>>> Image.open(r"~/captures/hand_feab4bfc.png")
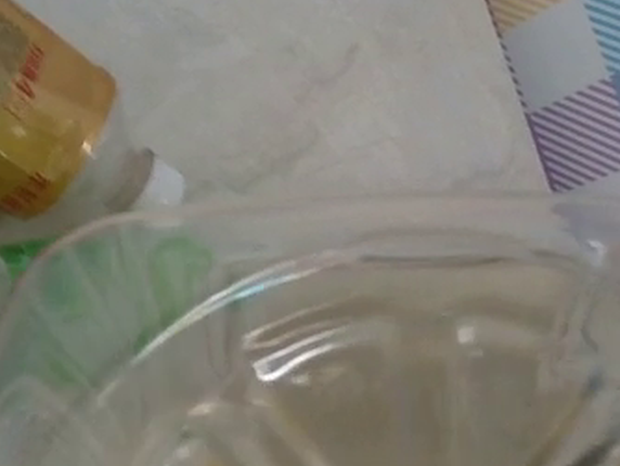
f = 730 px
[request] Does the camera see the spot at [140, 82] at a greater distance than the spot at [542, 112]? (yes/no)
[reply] no
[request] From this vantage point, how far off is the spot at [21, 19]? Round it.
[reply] 26 centimeters
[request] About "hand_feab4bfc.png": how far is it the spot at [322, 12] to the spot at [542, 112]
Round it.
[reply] 32 centimeters
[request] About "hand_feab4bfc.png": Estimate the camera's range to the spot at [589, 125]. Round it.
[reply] 70 centimeters
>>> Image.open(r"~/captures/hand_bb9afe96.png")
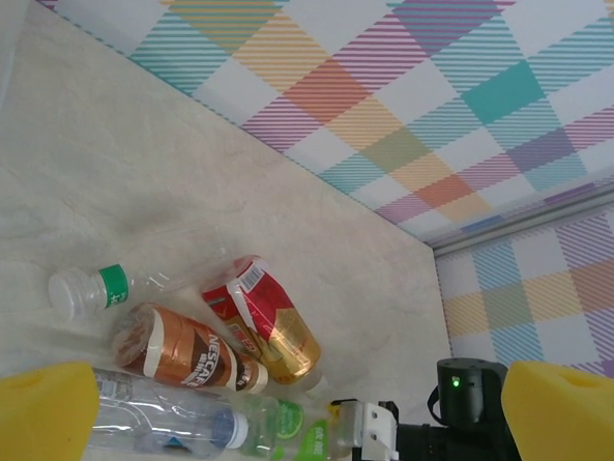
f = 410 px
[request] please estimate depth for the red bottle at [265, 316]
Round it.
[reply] 42 centimeters
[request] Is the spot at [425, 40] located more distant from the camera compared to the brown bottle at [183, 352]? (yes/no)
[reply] yes
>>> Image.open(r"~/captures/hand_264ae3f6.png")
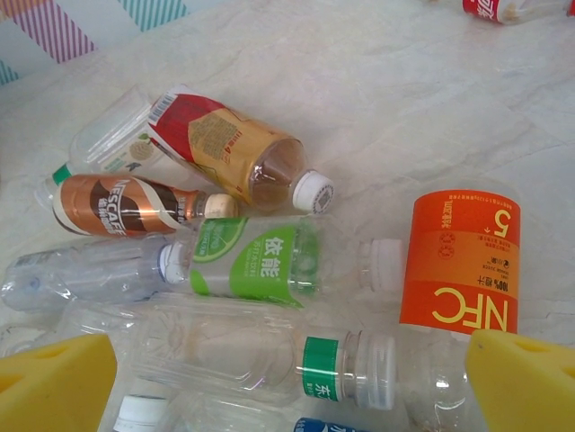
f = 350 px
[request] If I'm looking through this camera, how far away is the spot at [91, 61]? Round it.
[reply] 55 centimeters
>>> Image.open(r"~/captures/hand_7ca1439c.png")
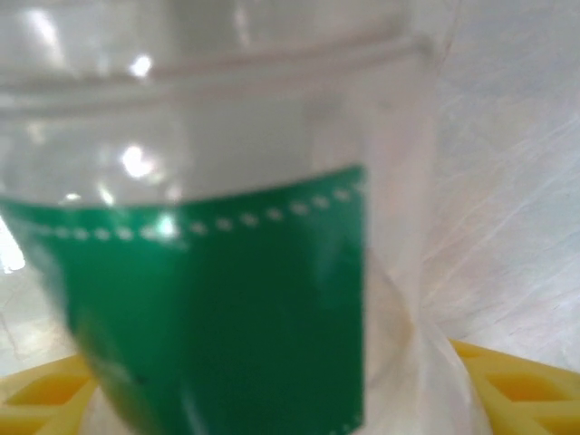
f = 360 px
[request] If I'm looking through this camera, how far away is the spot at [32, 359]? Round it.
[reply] 8 centimeters
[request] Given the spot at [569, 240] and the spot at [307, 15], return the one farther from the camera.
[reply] the spot at [569, 240]
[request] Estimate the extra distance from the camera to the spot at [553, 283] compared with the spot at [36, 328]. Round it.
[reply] 3 centimeters
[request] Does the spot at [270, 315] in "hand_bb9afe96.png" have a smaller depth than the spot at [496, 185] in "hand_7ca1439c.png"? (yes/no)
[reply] no
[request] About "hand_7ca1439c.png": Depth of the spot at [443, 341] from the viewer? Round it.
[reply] 8 centimeters
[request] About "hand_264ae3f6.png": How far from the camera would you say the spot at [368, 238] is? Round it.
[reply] 26 centimeters
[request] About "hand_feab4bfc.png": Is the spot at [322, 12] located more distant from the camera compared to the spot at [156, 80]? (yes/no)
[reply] yes
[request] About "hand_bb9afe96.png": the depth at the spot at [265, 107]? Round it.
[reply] 57 centimeters
